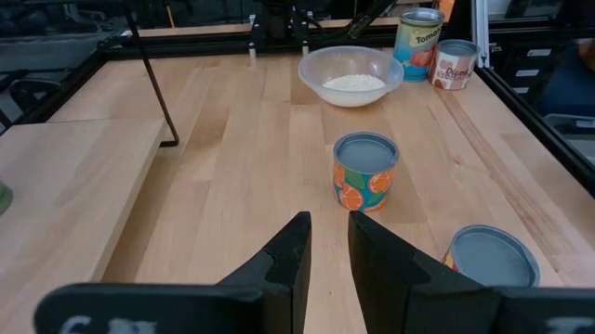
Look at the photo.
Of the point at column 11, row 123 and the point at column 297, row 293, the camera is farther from the point at column 11, row 123.
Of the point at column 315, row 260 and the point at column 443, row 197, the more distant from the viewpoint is the point at column 443, row 197.
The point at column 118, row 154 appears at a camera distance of 13in.
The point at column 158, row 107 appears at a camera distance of 19in.
